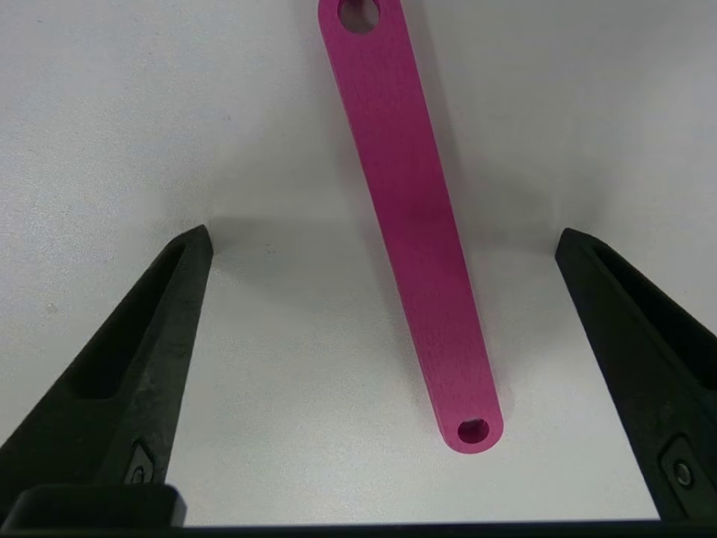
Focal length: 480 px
1. What's the distance to the spot at x=272, y=166 from the camera position? No need to be exact.
119mm
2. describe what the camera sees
A flat magenta strip with rounded ends and a hole near each end lies between two black gripper fingers.
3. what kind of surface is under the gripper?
a plain, whitish flat surface
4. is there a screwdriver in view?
No, there's no screwdriver in view.
5. What distance is the spot at x=171, y=235 from the camera at? No need to be exact.
124mm
6. The single long pink strip at x=413, y=238 is how far from the camera? No need to be exact.
119mm
7. The spot at x=694, y=167 and the spot at x=635, y=289: which is further from the camera?
The spot at x=694, y=167
